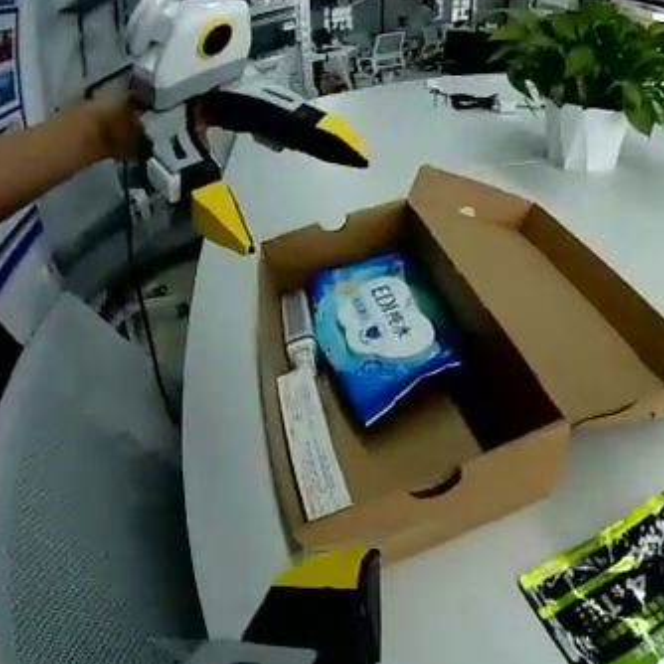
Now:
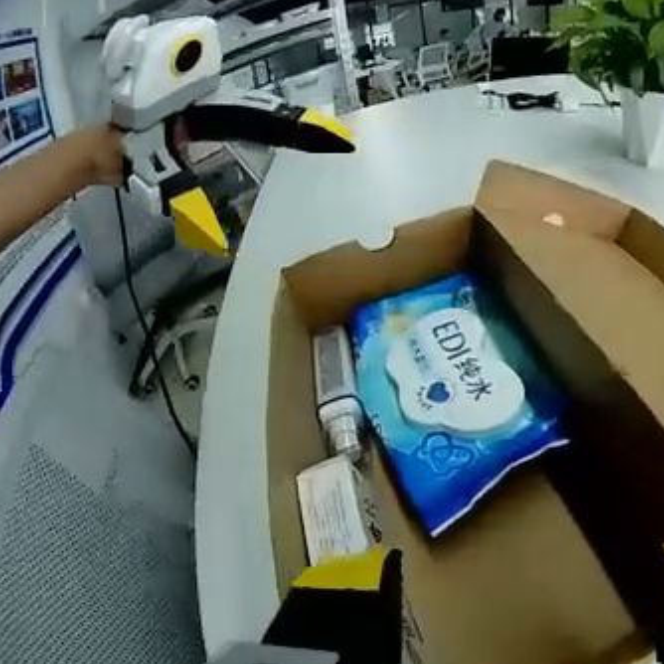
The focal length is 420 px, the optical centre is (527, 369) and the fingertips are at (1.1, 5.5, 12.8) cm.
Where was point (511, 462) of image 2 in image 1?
[420, 375]
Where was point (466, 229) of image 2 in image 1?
[399, 218]
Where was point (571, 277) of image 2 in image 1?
[470, 254]
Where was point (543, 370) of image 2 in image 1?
[449, 319]
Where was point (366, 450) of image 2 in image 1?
[320, 373]
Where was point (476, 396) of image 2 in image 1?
[399, 335]
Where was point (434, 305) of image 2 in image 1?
[373, 274]
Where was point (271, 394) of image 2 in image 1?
[258, 334]
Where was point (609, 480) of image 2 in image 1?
[487, 388]
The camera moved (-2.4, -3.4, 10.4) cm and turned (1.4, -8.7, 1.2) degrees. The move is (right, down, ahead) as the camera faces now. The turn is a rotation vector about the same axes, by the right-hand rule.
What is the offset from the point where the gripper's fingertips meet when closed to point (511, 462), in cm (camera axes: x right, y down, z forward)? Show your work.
Match in image 1: (420, 375)
Lens distortion: small
Without the rotation = (420, 375) rotated by (-1.4, 8.7, -1.2) degrees = (486, 387)
Parallax in y = 387 - 462 = -75 px
Pixels from centre = 387 - 369 = 18 px
Depth = (focal length * move down - pixels from centre * move ahead) / parallax = (420 * (-3.4) - 18 * 10.4) / (-75) = (-1428 - 187.2) / (-75) = -1615.2 / (-75) = 21.5 cm
Right of the camera = (x - centre x) * depth / focal length = (511 - 527) * 21.5 / 420 = -0.8 cm
Down from the camera = (y - centre y) * depth / focal length = (462 - 369) * 21.5 / 420 = 4.8 cm
From the fingertips = (right, down, depth) - fingertips = (-0.8, 4.8, 21.5) - (1.1, 5.5, 12.8) = (-1.9, -0.7, 8.7) cm
Would closing now pinch that exact spot? no
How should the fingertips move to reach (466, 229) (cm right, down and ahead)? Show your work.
Match in image 1: (399, 218)
Lens distortion: too large to triangulate
Depth ≈ 30.5 cm
Right of the camera ≈ -4.6 cm
Down from the camera ≈ -10.6 cm
From the fingertips = (right, down, depth) - fingertips = (-4.6, -10.6, 30.5) - (1.1, 5.5, 12.8) = (-5.7, -16.1, 17.7) cm
Would closing now pinch that exact spot? no
